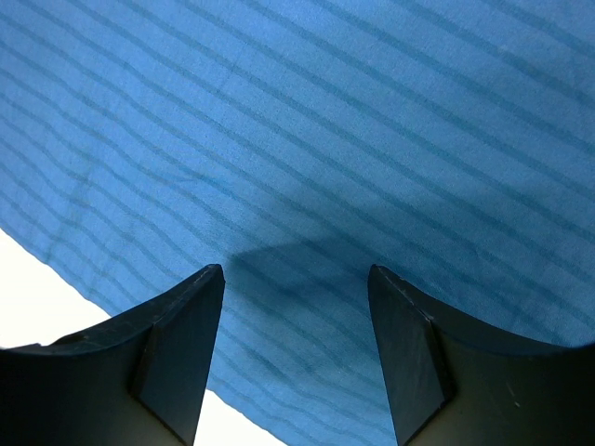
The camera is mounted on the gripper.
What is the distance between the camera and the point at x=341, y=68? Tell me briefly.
Seen from the camera, the point at x=341, y=68 lies at a depth of 128 mm.
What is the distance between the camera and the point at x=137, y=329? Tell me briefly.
Seen from the camera, the point at x=137, y=329 lies at a depth of 81 mm.
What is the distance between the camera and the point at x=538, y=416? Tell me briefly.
Seen from the camera, the point at x=538, y=416 lies at a depth of 49 mm.
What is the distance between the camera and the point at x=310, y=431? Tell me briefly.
Seen from the camera, the point at x=310, y=431 lies at a depth of 169 mm.
